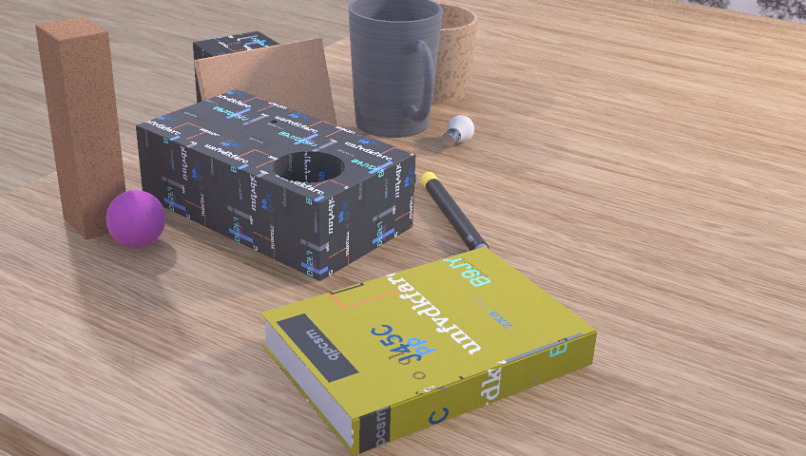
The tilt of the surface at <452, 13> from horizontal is 89 degrees.
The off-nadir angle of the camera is 61 degrees.
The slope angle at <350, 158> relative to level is 0 degrees.
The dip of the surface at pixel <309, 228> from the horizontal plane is 90 degrees.
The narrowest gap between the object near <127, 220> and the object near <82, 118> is 0.6 cm.
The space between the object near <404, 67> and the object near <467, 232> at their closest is 7.3 cm.
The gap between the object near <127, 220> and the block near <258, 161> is 3.0 cm.
